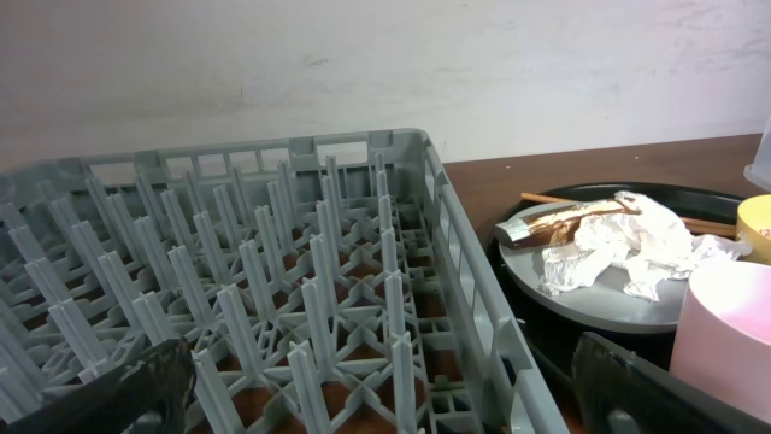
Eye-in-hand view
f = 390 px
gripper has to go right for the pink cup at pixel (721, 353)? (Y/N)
Y
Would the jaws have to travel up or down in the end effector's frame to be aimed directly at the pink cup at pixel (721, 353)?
down
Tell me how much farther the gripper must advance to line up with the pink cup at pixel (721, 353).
8.2 cm
